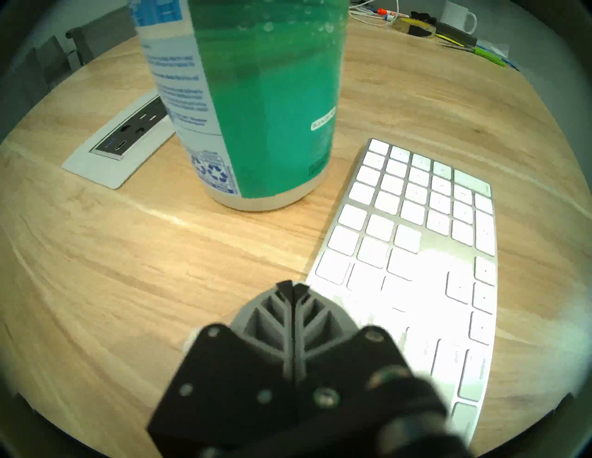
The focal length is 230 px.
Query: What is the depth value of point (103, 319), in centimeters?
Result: approx. 11.8 centimeters
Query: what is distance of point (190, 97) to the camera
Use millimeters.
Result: approx. 92 millimeters
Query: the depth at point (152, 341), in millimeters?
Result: approx. 114 millimeters
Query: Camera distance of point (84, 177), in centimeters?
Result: approx. 18.9 centimeters
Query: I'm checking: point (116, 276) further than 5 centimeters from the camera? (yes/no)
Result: yes
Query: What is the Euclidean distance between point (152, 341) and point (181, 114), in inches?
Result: approx. 4.8 inches
